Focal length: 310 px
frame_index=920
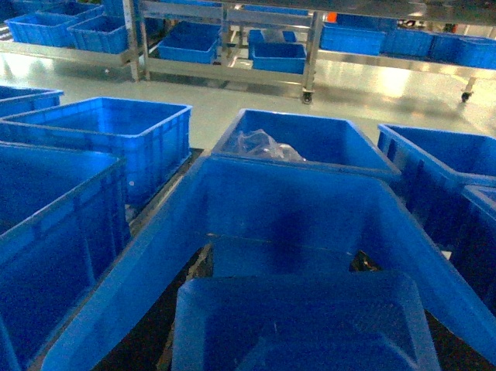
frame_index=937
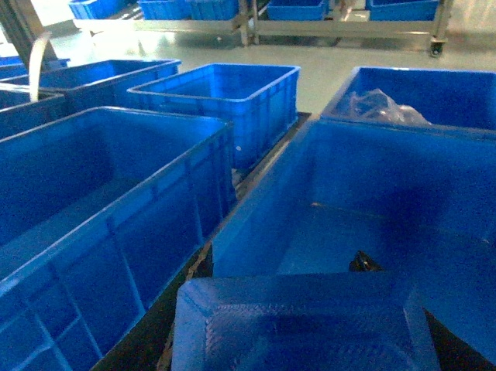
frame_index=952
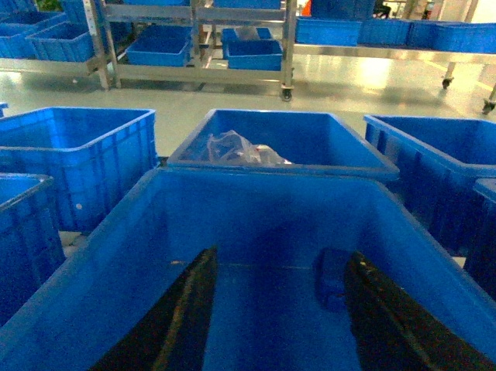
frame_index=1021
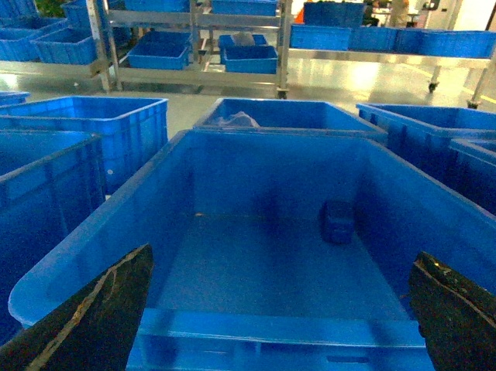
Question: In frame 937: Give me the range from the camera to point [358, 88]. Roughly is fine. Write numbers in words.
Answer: Eighty-four centimetres

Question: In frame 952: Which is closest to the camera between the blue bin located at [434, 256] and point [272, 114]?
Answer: The blue bin located at [434, 256]

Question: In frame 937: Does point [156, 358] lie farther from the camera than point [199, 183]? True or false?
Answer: False

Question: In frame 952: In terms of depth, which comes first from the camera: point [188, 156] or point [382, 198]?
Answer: Point [382, 198]

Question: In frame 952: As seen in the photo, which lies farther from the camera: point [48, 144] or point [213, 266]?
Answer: Point [48, 144]

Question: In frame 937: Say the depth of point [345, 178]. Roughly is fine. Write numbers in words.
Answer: Fifty-two centimetres

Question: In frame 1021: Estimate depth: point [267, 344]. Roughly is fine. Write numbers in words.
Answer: Fifteen centimetres

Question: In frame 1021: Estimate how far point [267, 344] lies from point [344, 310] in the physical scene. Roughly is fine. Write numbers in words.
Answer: Twenty-six centimetres

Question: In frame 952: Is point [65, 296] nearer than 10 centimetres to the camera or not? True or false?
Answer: False

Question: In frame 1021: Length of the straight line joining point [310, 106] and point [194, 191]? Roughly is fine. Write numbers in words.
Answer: Fifty-seven centimetres

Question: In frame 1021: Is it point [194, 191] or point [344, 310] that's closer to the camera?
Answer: Point [344, 310]

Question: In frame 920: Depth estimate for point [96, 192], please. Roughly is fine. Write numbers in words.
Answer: Forty-five centimetres

